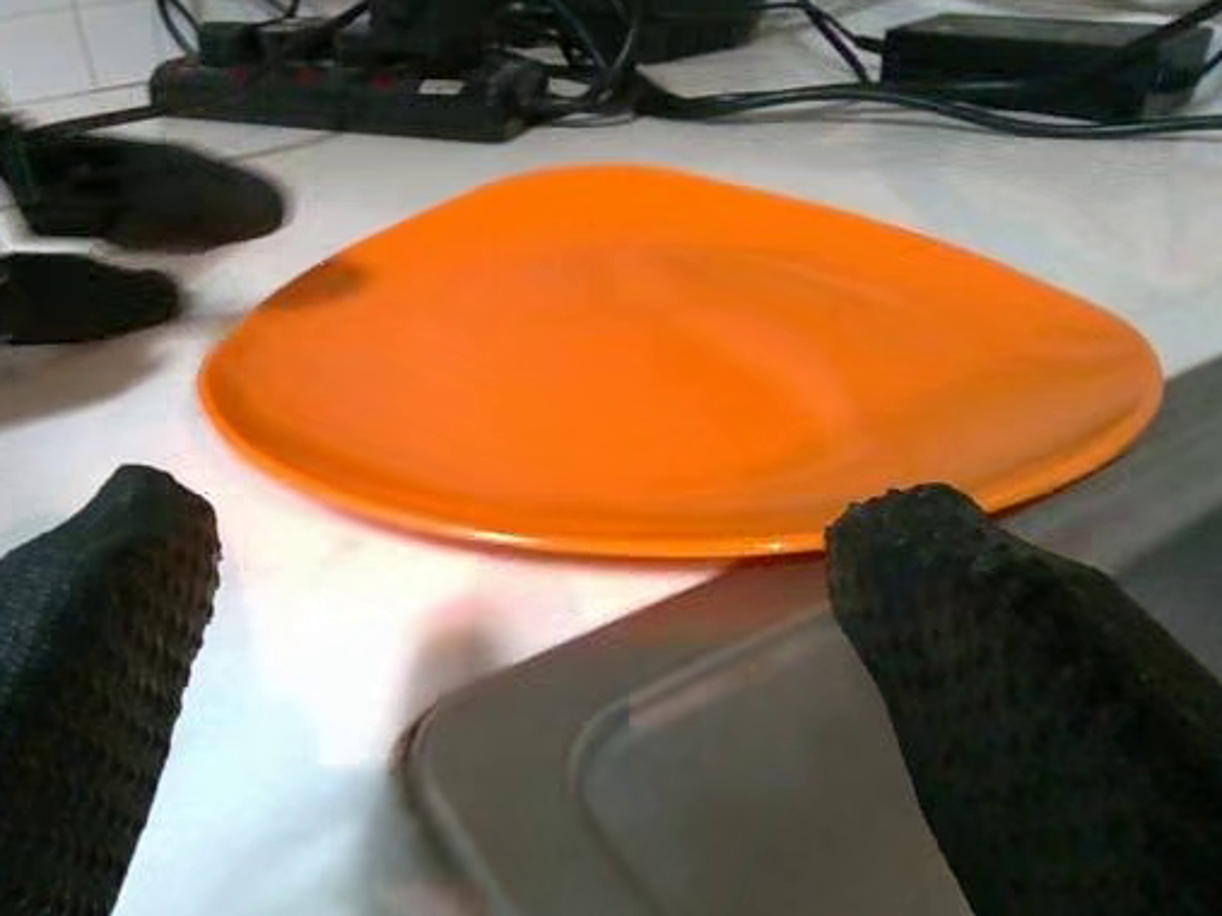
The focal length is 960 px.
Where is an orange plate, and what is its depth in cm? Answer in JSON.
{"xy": [601, 360], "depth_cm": 27.0}
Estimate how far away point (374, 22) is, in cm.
49.5
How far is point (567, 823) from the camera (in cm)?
14.6
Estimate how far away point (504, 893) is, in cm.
13.7
